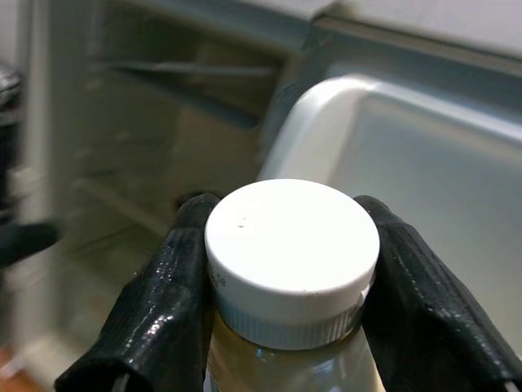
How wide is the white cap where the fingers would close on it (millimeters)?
32

